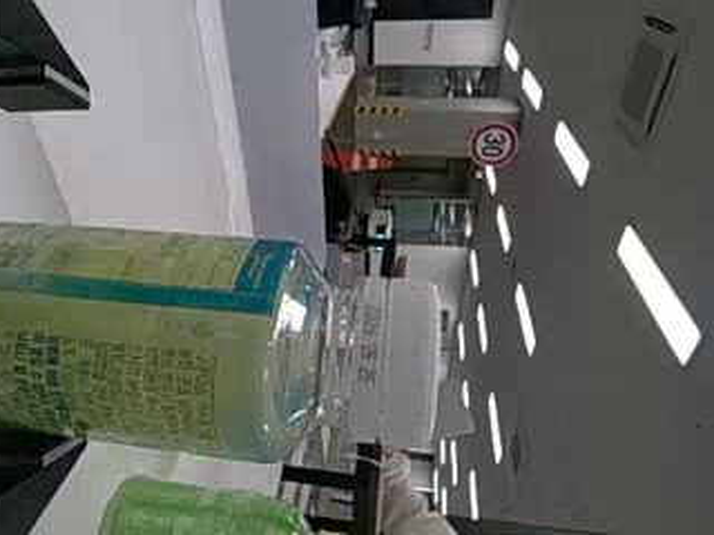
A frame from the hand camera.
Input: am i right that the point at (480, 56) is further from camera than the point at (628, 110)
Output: yes
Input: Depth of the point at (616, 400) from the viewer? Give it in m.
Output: 4.0
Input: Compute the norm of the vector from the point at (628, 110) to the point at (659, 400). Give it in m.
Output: 2.3
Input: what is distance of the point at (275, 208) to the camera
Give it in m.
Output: 0.5
